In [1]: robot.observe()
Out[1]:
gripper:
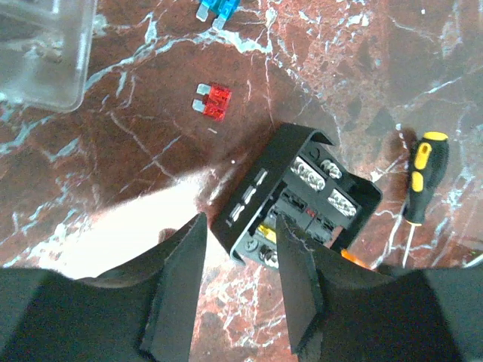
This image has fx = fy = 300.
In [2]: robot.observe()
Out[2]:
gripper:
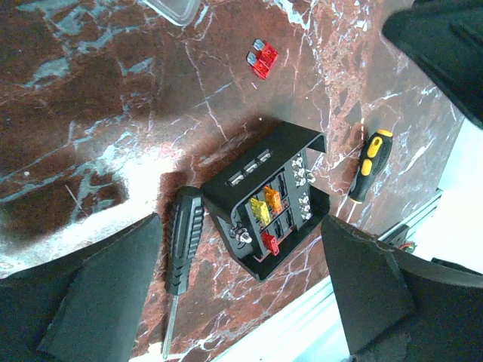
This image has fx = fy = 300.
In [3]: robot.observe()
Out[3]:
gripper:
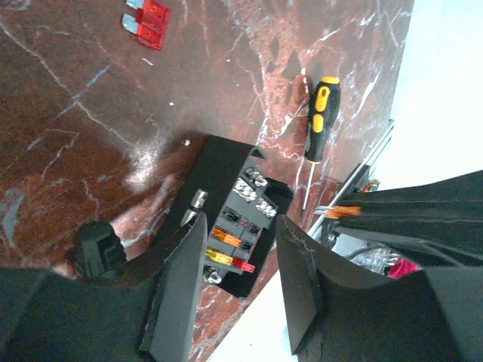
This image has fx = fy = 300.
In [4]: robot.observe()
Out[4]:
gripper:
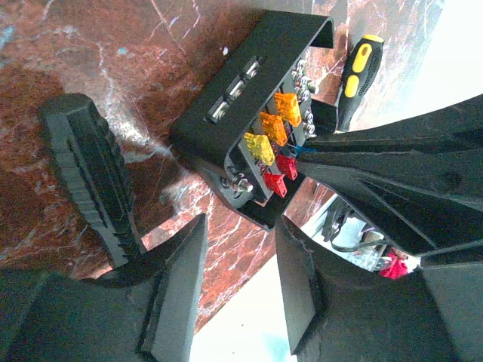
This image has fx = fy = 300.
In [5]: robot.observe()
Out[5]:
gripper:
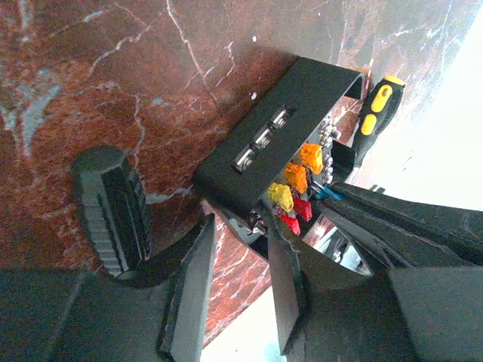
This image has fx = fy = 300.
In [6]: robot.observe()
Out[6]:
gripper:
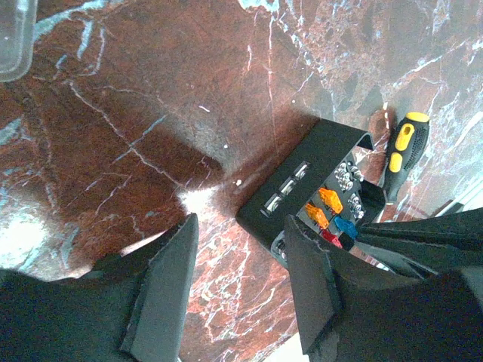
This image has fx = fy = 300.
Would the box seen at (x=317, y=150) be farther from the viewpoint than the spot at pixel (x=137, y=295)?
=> yes
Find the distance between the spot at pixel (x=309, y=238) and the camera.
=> Estimated at 10.6 cm.
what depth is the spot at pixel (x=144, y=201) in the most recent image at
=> Somewhere near 13.5 cm.
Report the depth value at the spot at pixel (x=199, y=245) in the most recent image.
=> Approximately 16.7 cm.
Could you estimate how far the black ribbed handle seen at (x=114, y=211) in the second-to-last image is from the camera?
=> It's about 8.5 cm away.
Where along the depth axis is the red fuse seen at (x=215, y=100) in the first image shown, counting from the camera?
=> 16.2 cm from the camera.
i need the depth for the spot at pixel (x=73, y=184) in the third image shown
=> Approximately 12.0 cm.
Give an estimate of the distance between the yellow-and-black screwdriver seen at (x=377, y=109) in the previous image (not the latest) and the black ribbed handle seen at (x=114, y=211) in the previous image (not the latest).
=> About 22.8 cm apart.
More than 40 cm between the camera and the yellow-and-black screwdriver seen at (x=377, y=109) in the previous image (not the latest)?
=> no
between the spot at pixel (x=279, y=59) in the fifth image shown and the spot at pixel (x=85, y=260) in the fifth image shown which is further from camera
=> The spot at pixel (x=279, y=59) in the fifth image shown.
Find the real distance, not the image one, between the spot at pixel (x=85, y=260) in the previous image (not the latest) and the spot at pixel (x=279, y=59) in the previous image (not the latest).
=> Looks like 11.6 cm.
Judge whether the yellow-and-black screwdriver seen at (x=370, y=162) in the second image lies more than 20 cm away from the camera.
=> yes
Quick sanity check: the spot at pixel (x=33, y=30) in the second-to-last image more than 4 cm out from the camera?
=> yes
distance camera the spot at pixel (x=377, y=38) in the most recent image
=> Its depth is about 18.8 cm.
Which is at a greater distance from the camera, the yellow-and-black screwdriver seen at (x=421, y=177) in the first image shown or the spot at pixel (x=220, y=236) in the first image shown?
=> The yellow-and-black screwdriver seen at (x=421, y=177) in the first image shown lies farther out.
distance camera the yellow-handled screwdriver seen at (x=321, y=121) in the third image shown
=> Close to 27.5 cm.
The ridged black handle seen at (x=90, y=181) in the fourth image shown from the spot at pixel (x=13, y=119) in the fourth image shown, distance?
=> About 2.6 cm apart.
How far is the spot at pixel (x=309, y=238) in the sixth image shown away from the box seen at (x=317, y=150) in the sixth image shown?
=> My estimate is 7.8 cm.
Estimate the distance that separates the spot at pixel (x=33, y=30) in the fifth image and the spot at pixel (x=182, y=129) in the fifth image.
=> Roughly 5.4 cm.
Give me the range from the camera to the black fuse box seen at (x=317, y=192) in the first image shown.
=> Looks like 18.4 cm.
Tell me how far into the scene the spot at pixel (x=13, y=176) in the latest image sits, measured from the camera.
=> Close to 10.1 cm.
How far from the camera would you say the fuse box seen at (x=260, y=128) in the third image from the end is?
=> I'd estimate 13.6 cm.
